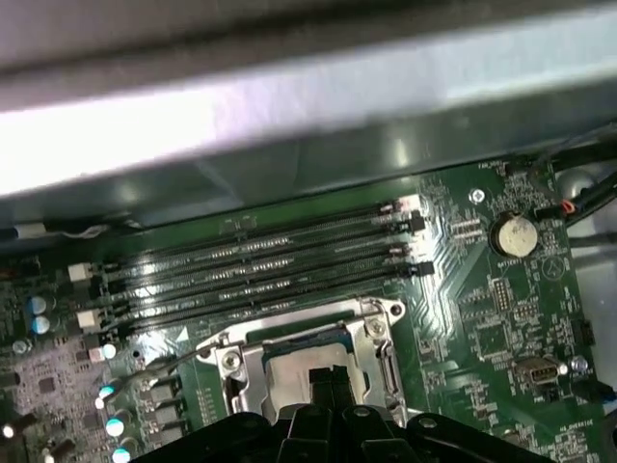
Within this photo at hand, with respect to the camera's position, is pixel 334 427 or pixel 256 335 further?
pixel 256 335

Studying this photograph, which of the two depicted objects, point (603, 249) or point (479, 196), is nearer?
point (479, 196)

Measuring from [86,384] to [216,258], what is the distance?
3.34 inches

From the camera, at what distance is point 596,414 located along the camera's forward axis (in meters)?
0.194

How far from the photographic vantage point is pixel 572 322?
193mm

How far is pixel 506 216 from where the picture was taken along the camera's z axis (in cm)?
18.7

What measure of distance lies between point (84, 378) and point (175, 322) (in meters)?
0.050

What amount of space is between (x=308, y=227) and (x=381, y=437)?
10.5 centimetres

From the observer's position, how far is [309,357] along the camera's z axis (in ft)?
0.579

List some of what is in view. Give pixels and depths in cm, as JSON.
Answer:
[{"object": "coin battery", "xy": [513, 234], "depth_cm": 18.6}, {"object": "cpu", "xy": [286, 370], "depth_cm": 17.6}, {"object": "metal-framed socket", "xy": [228, 362], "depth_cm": 17.8}]

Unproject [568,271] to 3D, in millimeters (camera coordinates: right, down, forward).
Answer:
(134, 18, 194)

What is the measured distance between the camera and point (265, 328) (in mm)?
182

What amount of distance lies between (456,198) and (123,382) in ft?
0.603

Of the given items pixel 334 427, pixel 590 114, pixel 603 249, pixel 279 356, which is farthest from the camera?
pixel 603 249

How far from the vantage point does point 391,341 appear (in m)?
0.183

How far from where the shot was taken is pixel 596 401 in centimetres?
18.0

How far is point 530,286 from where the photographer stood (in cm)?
19.2

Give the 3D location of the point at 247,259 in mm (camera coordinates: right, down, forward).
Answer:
(-28, 12, 182)
